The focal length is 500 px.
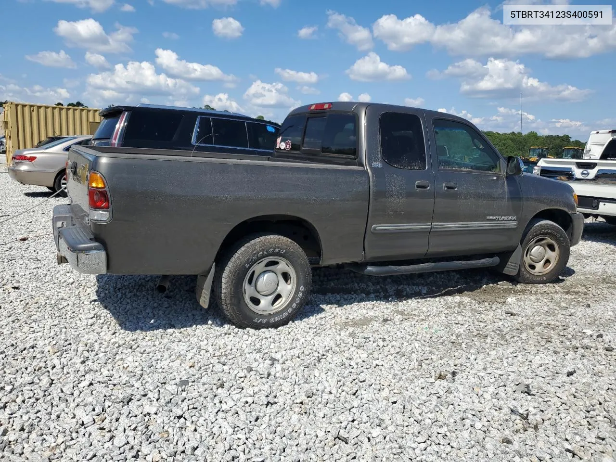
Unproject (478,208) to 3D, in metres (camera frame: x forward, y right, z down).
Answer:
(5.29, 1.79, -0.24)

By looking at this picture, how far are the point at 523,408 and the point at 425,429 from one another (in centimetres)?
75

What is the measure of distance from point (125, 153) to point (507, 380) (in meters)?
3.26

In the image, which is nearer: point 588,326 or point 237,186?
point 237,186

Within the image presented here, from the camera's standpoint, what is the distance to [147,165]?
3.63 meters

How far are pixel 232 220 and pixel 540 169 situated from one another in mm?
8811

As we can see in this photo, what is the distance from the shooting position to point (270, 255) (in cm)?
422

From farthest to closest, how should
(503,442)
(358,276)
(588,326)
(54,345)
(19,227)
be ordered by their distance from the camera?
1. (19,227)
2. (358,276)
3. (588,326)
4. (54,345)
5. (503,442)

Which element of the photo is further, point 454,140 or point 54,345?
point 454,140

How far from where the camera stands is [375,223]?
4.64m

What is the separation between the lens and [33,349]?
3756mm

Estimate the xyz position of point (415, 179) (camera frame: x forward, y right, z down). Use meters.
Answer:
(4.83, 1.03, -0.49)

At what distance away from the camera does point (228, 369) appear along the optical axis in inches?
143

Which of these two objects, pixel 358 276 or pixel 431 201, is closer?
pixel 431 201

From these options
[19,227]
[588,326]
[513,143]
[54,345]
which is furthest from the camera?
[513,143]

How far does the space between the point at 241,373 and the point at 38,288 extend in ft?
9.10

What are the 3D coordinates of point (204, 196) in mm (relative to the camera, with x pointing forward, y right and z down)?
(3834, -792, -263)

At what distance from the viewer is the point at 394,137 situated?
15.9 ft

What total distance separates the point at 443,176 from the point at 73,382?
12.2 ft

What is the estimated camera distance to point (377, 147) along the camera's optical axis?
471cm

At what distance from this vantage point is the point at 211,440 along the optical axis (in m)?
2.83

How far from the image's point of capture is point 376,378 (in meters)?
3.59

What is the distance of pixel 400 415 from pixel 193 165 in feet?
7.48
